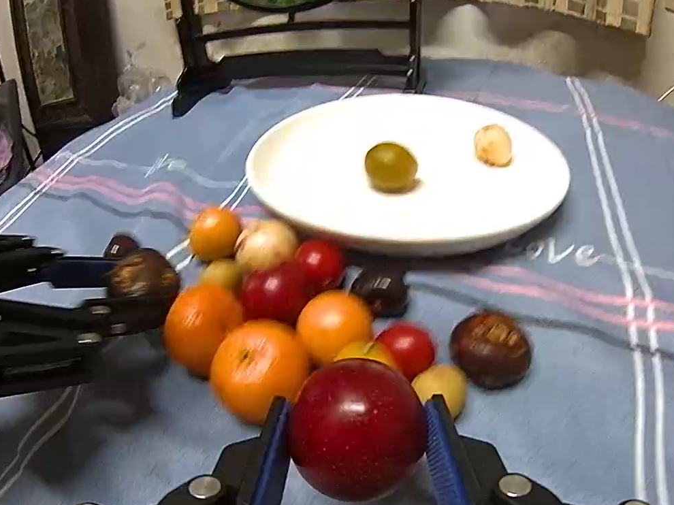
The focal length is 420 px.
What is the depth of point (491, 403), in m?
0.189
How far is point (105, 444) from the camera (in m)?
0.176
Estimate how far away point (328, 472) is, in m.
0.100
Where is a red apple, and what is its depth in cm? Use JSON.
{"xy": [357, 457], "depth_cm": 9.9}
